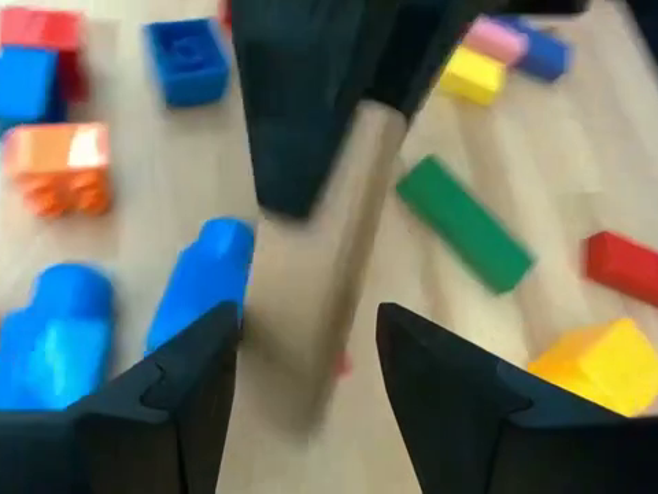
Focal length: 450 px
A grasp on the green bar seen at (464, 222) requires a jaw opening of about 2.6 centimetres.
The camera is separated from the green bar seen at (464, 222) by 21.5 centimetres.
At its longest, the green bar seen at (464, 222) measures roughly 7.4 centimetres.
